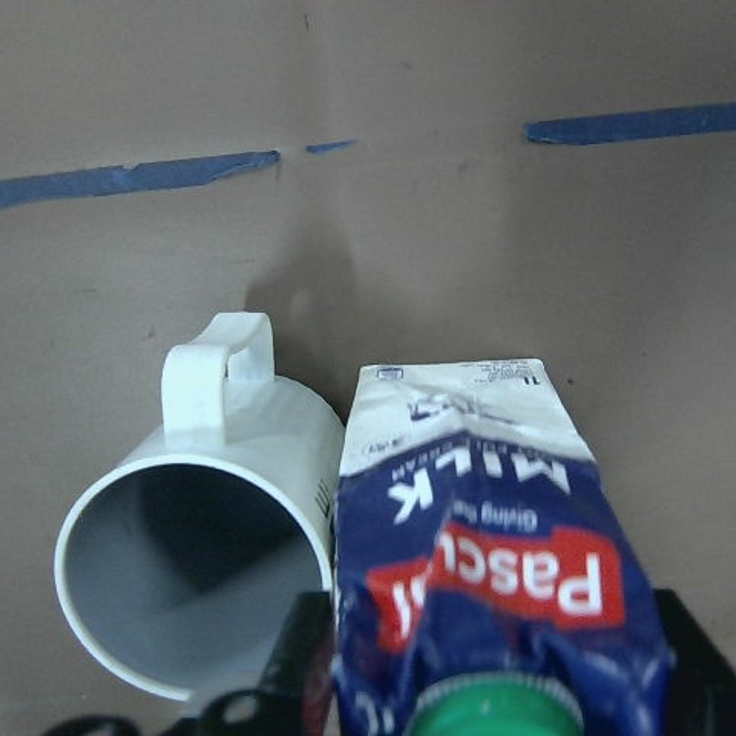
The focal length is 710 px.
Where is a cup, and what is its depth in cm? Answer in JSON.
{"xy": [187, 552], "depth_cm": 25.8}
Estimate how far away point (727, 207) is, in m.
0.27
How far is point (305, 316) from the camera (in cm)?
28.1
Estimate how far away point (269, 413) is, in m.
0.24
